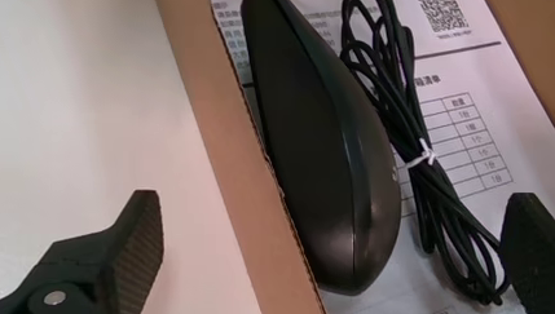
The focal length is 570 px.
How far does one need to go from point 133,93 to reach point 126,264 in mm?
112

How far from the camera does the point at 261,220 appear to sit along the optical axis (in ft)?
0.589

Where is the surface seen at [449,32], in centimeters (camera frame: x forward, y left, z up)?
(28.1, -8.6, 6.2)

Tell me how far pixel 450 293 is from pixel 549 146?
9.7 centimetres

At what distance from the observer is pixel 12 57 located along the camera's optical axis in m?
0.211

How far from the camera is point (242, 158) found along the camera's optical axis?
0.183m

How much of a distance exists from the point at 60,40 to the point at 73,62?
1.0 cm

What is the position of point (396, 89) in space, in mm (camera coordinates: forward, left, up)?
(229, -48, 27)

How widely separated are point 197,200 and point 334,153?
68 millimetres

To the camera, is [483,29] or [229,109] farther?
[483,29]

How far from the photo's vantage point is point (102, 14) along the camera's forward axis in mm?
232

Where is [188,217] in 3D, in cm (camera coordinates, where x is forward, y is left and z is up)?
(20.8, 3.3, -2.2)

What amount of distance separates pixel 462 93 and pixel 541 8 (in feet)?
0.182

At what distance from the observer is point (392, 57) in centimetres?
23.7

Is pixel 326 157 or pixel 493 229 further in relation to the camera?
pixel 493 229

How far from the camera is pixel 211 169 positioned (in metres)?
0.219

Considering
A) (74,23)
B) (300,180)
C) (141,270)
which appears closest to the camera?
(141,270)

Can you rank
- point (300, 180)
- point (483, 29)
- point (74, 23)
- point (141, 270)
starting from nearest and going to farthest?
point (141, 270), point (300, 180), point (74, 23), point (483, 29)

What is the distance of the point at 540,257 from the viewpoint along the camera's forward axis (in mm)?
127

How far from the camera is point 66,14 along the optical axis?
8.90 inches

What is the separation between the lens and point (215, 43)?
0.596 feet

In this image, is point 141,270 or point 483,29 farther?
point 483,29

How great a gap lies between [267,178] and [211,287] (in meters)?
0.056
